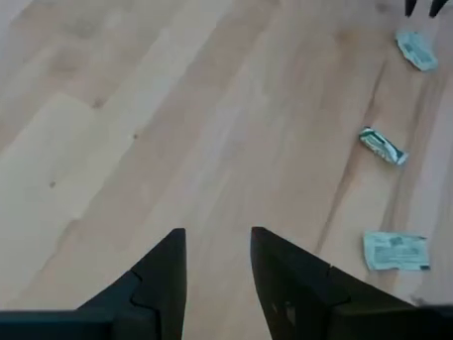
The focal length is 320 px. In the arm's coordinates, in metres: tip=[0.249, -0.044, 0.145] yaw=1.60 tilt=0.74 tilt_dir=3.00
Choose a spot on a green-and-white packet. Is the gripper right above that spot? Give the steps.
Green-and-white packet: at (396, 251)
Going straight down, the gripper lands at: (171, 279)
Gap right in the image ~ 0.197 m
Gap up in the image ~ 0.023 m
Image right, in the arm's axes = (cos(yaw), sin(yaw)) = (cos(1.60), sin(1.60)) = (-0.029, 1.000)
Image up, in the arm's axes = (-sin(yaw), cos(yaw)) = (-1.000, -0.029)
Move = gap right * image right + gap up * image up = 0.197 * (-0.029, 1.000) + 0.023 * (-1.000, -0.029) = (-0.029, 0.196) m
Goal = tip + move = (0.249, -0.044) + (-0.029, 0.196) = (0.220, 0.152) m
Distance to move = sqrt((-0.029)**2 + 0.196**2) = 0.198 m
Lined up (within 0.02 m)? 0.198 >= 0.02, so no
